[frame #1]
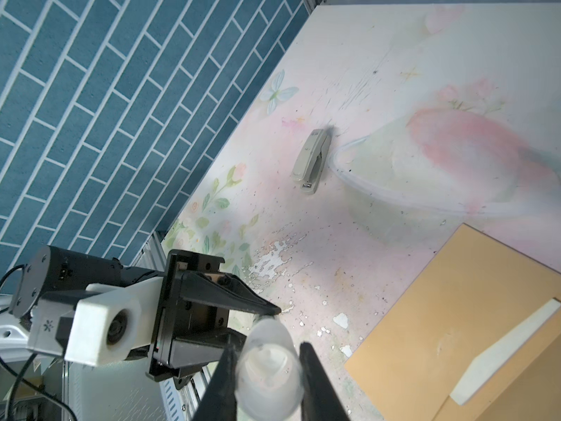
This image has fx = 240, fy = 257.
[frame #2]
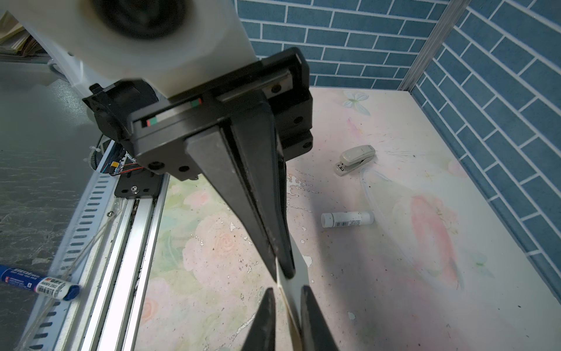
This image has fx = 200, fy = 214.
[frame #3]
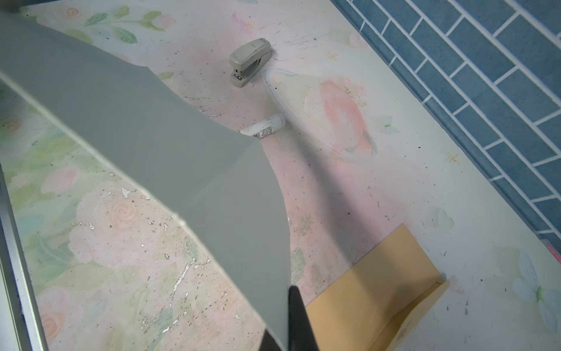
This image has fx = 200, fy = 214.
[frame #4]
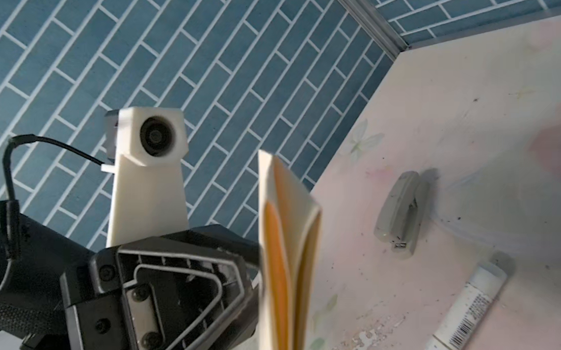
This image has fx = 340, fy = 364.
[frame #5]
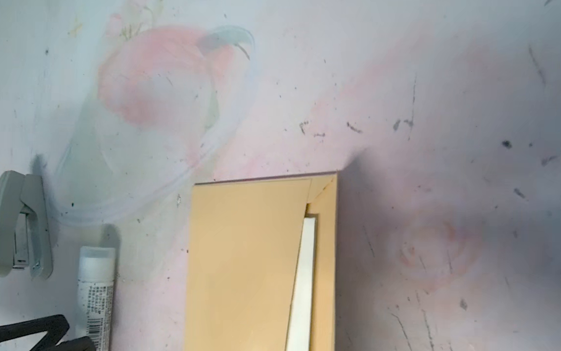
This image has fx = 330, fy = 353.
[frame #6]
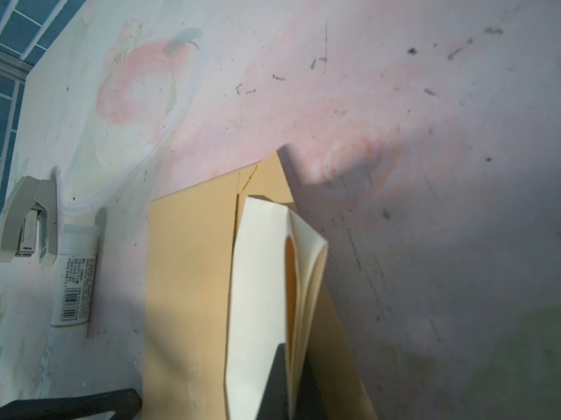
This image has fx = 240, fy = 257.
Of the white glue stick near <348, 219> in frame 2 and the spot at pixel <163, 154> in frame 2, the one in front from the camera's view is the spot at pixel <163, 154> in frame 2.
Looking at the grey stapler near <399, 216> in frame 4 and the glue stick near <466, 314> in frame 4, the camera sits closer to the glue stick.
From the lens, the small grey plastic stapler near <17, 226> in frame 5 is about 33.0 cm away.
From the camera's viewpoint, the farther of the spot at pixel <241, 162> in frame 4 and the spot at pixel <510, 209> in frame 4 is the spot at pixel <241, 162> in frame 4.
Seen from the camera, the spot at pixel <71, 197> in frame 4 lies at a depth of 63.3 cm.
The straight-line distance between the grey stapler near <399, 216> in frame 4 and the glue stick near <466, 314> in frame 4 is 13.2 cm.
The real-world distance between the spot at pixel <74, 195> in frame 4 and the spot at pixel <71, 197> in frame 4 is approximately 0.6 cm.
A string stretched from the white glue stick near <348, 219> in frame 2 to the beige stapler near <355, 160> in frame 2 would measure 12.8 cm.
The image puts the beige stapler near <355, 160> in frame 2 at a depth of 42.4 cm.
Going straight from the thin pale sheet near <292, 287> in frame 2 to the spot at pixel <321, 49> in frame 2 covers 65.8 cm.
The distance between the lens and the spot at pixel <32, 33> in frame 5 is 43.1 cm.
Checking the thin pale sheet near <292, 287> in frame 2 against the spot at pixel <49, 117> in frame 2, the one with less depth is the thin pale sheet near <292, 287> in frame 2.
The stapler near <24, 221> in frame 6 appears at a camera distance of 28.4 cm.
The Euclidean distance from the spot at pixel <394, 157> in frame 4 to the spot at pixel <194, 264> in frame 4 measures 45.6 cm.
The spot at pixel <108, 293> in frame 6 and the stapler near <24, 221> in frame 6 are 17.2 cm apart.
